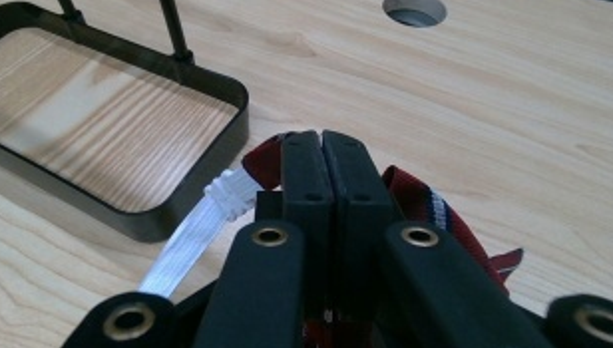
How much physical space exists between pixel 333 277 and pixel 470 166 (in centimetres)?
18.9

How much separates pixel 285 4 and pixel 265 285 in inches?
12.26

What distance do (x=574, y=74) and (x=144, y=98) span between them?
28.5 cm

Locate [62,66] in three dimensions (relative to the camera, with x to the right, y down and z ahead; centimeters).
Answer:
(-16.0, -7.1, 27.2)

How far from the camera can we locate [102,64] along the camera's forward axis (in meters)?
0.274

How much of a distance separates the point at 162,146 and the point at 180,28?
0.217 ft

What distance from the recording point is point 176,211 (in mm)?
204

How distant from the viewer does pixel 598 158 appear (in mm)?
258

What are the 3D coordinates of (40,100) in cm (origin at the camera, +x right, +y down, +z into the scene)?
(-16.3, -4.5, 25.4)

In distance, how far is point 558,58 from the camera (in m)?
0.308

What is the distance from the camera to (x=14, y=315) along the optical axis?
0.626ft

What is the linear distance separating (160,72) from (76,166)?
0.077 m

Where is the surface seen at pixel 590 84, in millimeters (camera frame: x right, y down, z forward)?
(189, -60, 294)

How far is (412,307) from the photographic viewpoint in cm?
6.3

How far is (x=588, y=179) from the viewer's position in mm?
249

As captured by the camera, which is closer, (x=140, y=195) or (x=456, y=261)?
(x=456, y=261)

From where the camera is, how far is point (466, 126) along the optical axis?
0.880ft

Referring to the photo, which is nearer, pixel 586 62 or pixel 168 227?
pixel 168 227

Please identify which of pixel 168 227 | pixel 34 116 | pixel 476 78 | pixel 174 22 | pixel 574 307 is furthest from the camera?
pixel 476 78

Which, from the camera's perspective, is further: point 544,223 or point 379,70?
point 379,70

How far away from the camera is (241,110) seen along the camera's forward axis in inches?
9.00

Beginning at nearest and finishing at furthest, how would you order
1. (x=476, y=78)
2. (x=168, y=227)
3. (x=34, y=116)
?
1. (x=168, y=227)
2. (x=34, y=116)
3. (x=476, y=78)

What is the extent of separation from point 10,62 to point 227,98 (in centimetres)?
15.3
